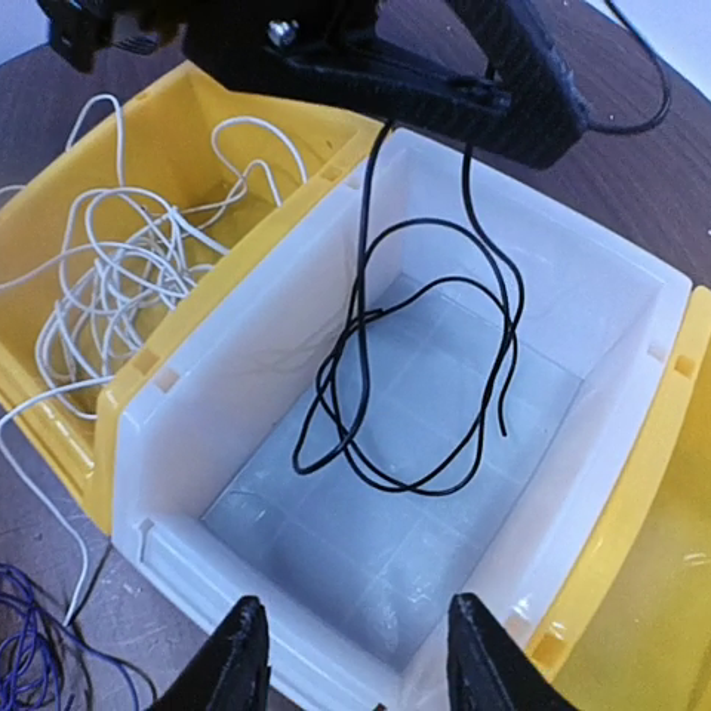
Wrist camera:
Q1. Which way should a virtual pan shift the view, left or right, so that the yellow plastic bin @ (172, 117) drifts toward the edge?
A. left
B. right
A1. B

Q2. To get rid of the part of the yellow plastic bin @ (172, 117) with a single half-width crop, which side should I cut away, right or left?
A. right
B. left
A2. B

